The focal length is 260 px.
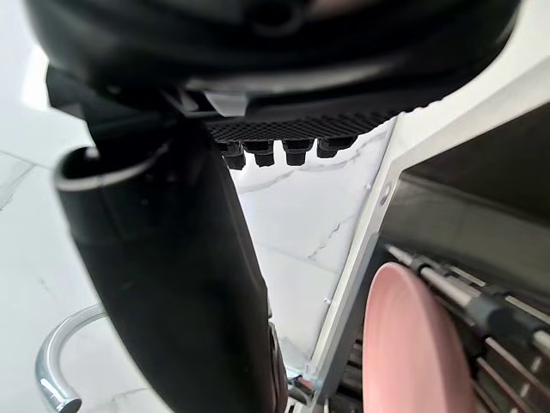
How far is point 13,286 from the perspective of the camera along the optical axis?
54.2cm

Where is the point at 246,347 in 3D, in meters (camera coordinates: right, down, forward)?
(-0.008, 0.035, 0.068)

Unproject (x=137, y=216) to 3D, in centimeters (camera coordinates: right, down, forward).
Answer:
(-2.7, 0.1, 5.0)

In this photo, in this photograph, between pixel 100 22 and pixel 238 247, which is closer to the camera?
pixel 100 22

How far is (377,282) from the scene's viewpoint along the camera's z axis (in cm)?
24.0

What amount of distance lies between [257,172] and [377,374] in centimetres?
34.7

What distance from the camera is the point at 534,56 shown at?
16.6 cm

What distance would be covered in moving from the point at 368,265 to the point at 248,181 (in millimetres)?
274

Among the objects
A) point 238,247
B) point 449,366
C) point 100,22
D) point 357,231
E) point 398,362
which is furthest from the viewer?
point 357,231

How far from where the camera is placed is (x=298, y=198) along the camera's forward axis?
1.531 ft

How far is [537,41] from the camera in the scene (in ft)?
0.539

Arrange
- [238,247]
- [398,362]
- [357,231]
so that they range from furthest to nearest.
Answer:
1. [357,231]
2. [398,362]
3. [238,247]

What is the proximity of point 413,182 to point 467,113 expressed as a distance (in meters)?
0.136

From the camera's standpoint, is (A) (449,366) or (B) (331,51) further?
(A) (449,366)

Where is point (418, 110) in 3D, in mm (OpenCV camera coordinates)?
(188, -135, 352)

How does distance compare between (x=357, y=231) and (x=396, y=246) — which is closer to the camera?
(x=396, y=246)

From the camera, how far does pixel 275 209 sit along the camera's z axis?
1.554 feet

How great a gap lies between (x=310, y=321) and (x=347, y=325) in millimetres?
192

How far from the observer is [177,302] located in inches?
2.23

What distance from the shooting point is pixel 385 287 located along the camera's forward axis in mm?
231

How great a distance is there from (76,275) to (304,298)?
1.496ft

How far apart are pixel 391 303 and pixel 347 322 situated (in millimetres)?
80

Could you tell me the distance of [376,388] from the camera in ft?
0.819
